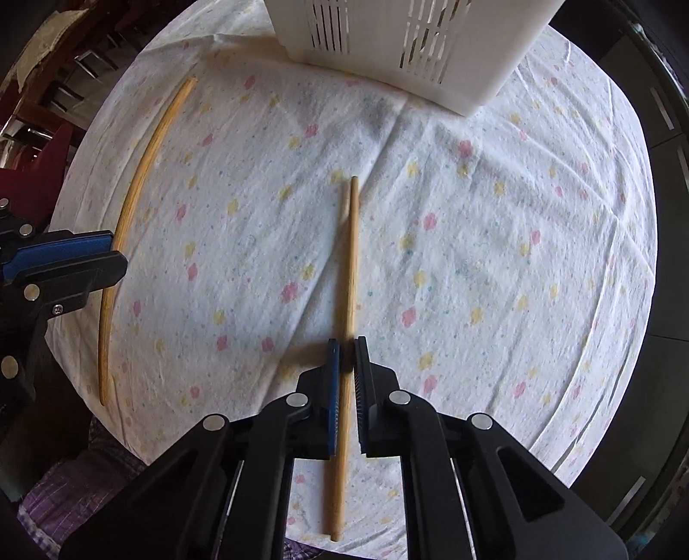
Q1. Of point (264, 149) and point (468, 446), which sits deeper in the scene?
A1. Probably point (264, 149).

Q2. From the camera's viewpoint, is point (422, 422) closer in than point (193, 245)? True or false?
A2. true

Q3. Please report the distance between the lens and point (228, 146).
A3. Roughly 13.2 centimetres from the viewpoint.

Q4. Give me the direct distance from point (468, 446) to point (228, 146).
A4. Best guess: 18.2 centimetres.

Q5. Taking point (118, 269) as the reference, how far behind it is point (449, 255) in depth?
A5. 4.2 centimetres more distance.

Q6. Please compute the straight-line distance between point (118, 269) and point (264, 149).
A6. The distance is about 9.9 centimetres.

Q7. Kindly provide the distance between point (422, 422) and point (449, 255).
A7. Looks like 8.7 centimetres.

